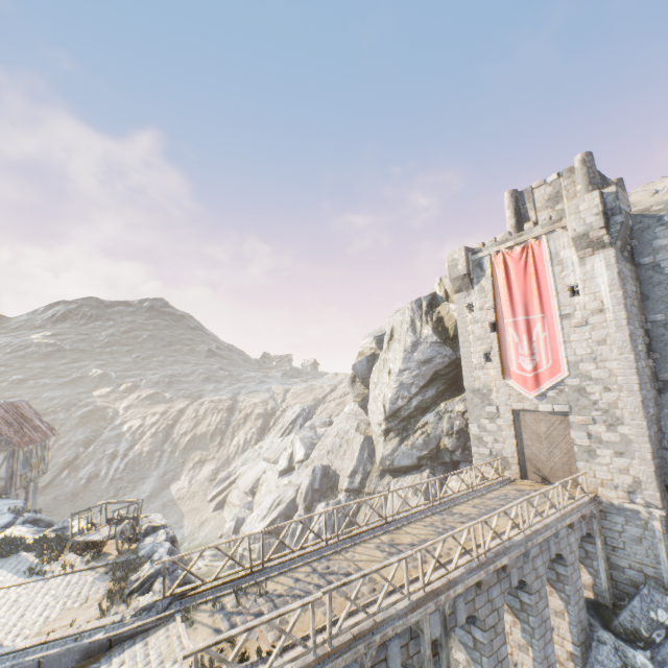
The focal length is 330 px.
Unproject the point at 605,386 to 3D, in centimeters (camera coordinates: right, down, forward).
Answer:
(1313, 254, 1612)

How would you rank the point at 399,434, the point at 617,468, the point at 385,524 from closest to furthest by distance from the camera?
the point at 385,524 < the point at 617,468 < the point at 399,434

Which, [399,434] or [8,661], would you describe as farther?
[399,434]

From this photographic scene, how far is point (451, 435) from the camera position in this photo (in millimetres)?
24406

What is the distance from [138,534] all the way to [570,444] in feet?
69.5

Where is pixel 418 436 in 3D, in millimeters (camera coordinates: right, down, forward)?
(6482, 7931, 25766)

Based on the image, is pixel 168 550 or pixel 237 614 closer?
pixel 237 614

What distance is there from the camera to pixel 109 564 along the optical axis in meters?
12.3

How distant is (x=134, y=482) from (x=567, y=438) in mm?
50074

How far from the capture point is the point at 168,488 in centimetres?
4441

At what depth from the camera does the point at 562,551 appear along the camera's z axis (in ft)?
46.1

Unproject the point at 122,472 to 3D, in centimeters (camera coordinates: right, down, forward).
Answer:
(-2927, 1915, 4625)

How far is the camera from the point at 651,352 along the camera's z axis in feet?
55.7

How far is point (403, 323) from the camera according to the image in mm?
29406

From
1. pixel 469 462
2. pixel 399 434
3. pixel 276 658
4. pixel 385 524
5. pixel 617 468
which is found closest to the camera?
pixel 276 658

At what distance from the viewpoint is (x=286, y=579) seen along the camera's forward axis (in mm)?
10562

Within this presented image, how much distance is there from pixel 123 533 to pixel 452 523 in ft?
44.0

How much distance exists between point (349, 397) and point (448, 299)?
36.5 metres

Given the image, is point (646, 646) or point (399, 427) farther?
point (399, 427)

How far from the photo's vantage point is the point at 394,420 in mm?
27234

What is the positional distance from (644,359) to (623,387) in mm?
2049

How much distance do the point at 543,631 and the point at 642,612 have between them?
5.06 meters

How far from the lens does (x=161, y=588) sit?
33.6 ft
